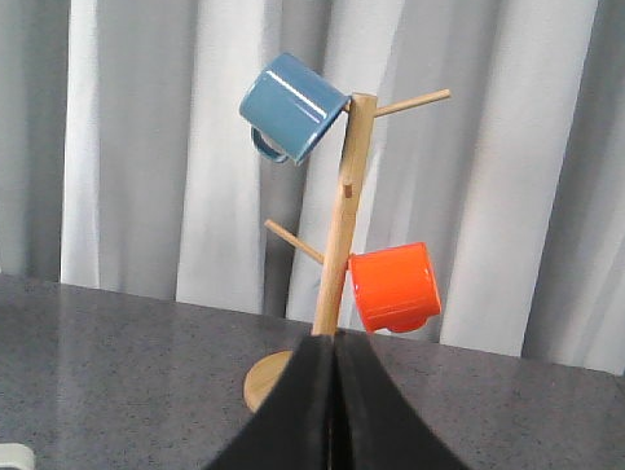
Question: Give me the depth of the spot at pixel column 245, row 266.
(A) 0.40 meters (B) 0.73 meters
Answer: (B)

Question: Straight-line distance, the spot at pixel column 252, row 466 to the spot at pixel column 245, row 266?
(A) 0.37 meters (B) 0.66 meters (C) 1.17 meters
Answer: (B)

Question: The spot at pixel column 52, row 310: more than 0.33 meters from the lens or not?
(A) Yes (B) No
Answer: (A)

